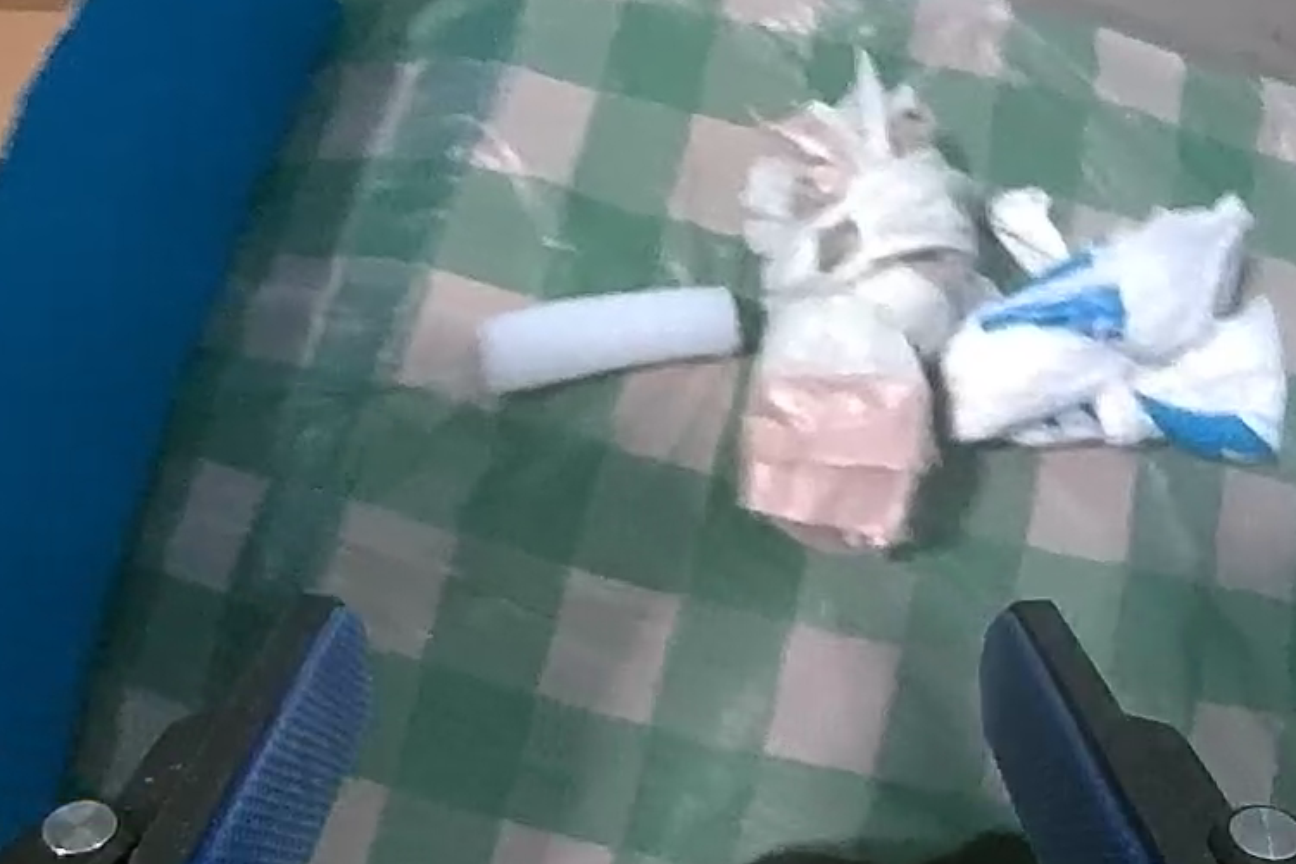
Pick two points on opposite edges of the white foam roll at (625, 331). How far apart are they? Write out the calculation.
Actual size ≈ 7.1 cm
Opposite edges: (477, 356), (739, 312)
Size in pixels = √((739 - 477)² + (356 - 312)²) = 266 px
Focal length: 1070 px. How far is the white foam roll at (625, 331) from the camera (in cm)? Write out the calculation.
Distance = focal length × actual size / size in pixels = 1070 × 7.1 / 266 = 28.6 cm
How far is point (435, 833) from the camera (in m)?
0.250
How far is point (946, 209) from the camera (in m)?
0.261
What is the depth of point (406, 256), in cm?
29.6
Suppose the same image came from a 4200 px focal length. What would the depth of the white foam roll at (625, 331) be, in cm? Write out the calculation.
Distance = focal length × actual size / size in pixels = 4200 × 7.1 / 266 = 112.1 cm
